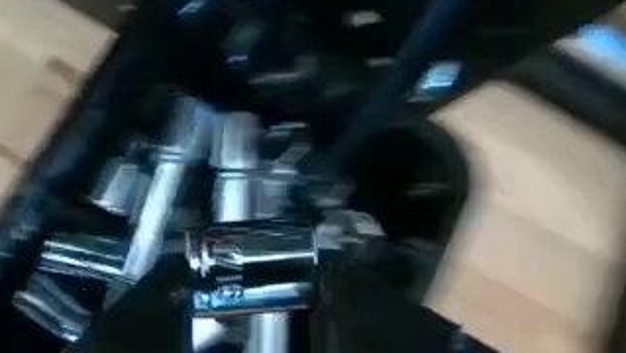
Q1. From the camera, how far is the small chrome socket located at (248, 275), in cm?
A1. 10.1 cm.

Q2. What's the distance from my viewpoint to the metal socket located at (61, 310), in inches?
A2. 6.5 in.

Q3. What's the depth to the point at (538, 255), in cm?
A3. 31.7 cm.

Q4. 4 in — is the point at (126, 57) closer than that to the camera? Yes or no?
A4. No.

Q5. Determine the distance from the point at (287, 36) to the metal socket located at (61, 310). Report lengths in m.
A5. 0.098 m.

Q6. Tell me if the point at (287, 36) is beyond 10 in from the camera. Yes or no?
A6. No.

